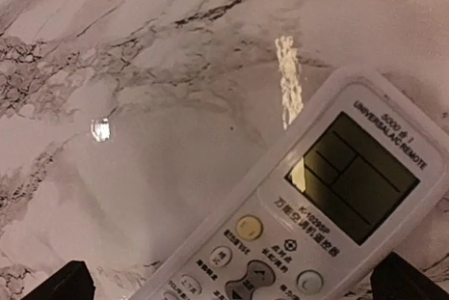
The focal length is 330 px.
[request] How big a vertical shift, in the gripper's frame, aims the gripper at the white remote control? (in inches)
[reply] up 1.0 in
[request] From the jaws, how far left or right is the white remote control? (in inches)
[reply] right 1.0 in
[request] how far is the white remote control in front of gripper along the direction its pointing
(in inches)
[reply] approx. 0.4 in
